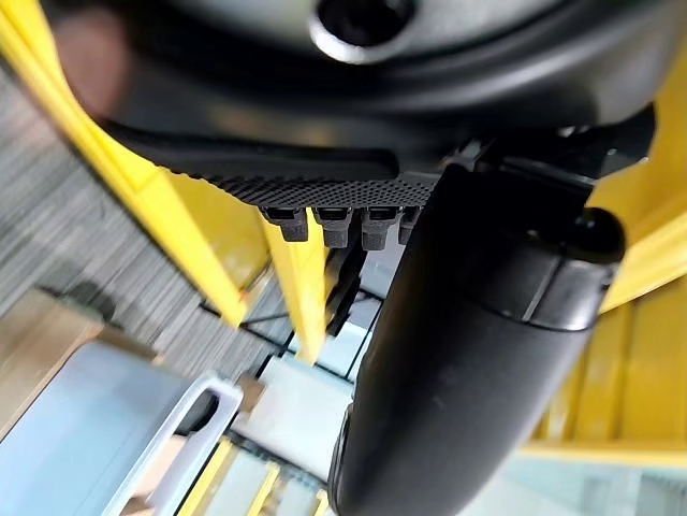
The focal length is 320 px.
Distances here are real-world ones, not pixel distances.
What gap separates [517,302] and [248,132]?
5.1 cm

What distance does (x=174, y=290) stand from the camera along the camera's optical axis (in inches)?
48.85

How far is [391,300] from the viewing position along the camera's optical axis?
0.221ft

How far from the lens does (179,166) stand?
0.063 metres

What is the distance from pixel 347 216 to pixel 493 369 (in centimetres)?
10.0

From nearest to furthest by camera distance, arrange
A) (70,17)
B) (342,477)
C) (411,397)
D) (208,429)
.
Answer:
(70,17), (411,397), (342,477), (208,429)

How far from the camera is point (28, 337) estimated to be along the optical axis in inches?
28.85

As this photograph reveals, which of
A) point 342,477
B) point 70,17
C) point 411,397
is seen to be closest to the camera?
point 70,17

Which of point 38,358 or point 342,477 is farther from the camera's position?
point 38,358

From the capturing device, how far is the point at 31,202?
0.689 m

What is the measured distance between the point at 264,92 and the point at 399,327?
0.045 meters

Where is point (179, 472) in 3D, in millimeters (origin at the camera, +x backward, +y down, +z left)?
(-933, 569, 506)

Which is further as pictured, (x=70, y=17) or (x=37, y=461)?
(x=37, y=461)

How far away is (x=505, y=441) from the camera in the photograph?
0.200ft

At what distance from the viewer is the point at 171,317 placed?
1293 millimetres

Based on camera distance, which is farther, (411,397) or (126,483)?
(126,483)

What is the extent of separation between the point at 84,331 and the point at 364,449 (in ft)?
3.089

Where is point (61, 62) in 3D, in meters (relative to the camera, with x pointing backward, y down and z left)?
(-0.048, -0.031, 0.044)

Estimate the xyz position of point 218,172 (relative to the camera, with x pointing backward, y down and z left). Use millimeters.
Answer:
(-65, -20, 27)

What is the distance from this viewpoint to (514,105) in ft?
0.150

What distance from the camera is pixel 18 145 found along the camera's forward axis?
62.8 cm

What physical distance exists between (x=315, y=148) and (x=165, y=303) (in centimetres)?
137.4
